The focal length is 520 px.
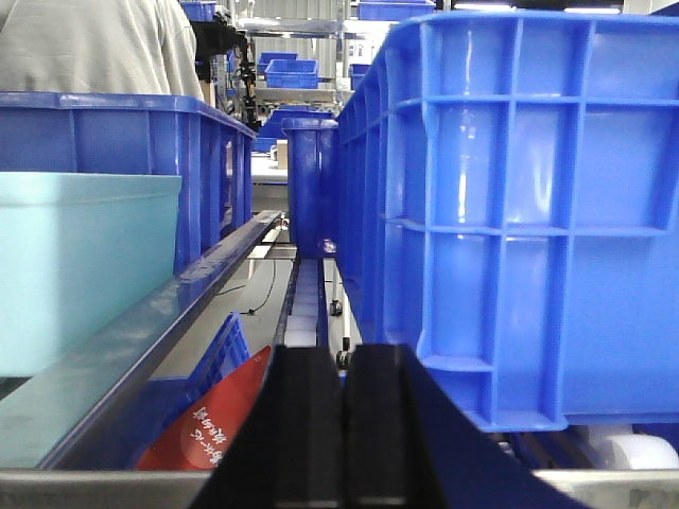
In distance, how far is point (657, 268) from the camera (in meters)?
0.230

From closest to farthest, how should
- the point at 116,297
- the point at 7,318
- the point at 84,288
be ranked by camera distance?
the point at 7,318 → the point at 84,288 → the point at 116,297

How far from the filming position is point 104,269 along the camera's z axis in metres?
0.329

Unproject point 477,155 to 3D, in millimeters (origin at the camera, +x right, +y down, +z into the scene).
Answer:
(58, -34, 218)

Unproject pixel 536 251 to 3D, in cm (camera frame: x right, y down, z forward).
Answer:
(8.4, 0.6, 22.4)

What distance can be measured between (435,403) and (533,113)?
0.162 meters

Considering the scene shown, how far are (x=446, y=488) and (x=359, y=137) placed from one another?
33.3 cm

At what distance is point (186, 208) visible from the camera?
19.95 inches

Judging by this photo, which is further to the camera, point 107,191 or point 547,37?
point 107,191

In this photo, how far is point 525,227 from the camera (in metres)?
0.220

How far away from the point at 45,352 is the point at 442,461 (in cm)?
26.6

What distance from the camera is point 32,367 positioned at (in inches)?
10.82

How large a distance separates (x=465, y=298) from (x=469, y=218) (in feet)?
0.115

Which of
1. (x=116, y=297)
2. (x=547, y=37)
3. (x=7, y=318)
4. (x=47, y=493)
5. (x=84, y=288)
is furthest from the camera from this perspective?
(x=116, y=297)

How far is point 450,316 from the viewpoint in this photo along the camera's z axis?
22.9 cm

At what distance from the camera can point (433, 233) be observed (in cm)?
22.3

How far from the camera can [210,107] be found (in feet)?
1.817

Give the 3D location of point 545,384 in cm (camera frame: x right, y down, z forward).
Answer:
(9.1, 6.5, 23.3)

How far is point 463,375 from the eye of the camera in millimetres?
233

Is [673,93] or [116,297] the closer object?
[673,93]

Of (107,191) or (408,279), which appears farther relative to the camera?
(107,191)

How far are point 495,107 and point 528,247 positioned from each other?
60 mm

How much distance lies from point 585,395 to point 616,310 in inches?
1.62
